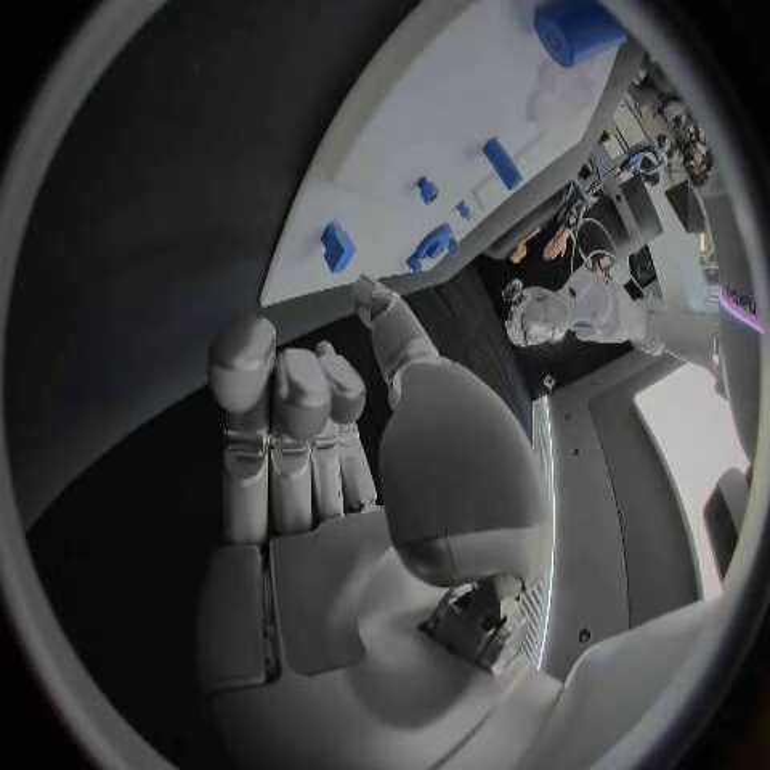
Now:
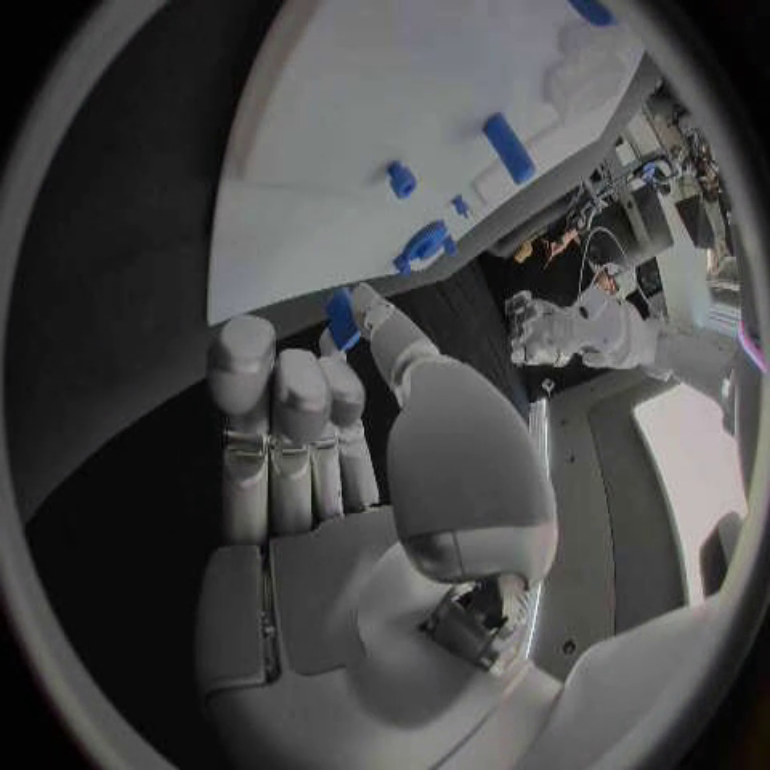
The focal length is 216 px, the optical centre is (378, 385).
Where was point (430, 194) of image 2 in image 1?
[443, 201]
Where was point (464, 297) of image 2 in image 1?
[463, 299]
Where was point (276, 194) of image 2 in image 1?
[340, 196]
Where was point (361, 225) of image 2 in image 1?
[389, 226]
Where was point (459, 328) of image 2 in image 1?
[460, 329]
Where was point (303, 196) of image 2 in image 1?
[357, 200]
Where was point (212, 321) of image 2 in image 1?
[264, 302]
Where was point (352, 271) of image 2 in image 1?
[374, 268]
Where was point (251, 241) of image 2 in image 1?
[313, 231]
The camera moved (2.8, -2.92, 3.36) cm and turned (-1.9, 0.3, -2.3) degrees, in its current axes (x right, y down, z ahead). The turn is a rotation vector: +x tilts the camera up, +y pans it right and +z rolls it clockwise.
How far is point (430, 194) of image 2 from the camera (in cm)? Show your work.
Same point in image 1: (443, 201)
Lens distortion: too large to triangulate
Depth by eye ≈ 15.6 cm
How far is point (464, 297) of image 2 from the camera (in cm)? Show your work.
Same point in image 1: (463, 299)
Lens distortion: too large to triangulate
Depth by eye ≈ 180.3 cm
